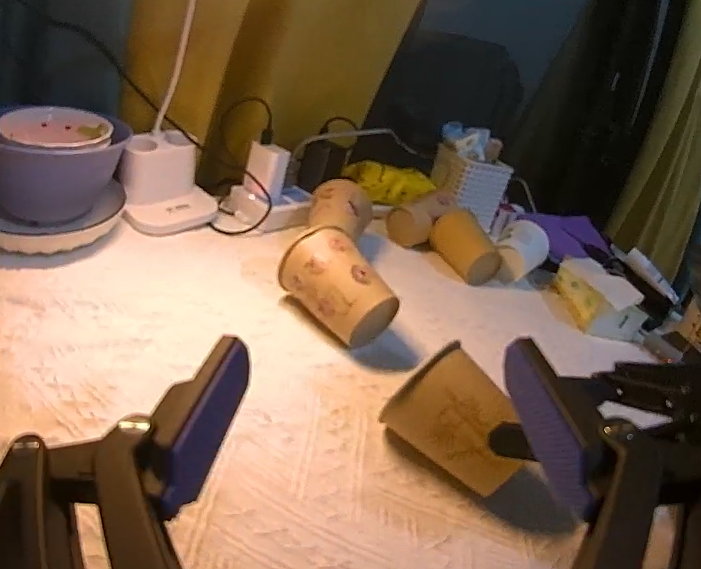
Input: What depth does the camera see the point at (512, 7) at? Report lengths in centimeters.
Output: 74.7 cm
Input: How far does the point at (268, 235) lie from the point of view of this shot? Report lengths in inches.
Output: 17.7 in
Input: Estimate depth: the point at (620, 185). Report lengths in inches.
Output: 39.9 in
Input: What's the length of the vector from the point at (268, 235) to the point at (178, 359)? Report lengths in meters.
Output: 0.221 m
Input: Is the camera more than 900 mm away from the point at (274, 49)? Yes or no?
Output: no
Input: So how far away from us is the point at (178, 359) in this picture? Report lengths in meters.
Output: 0.257 m
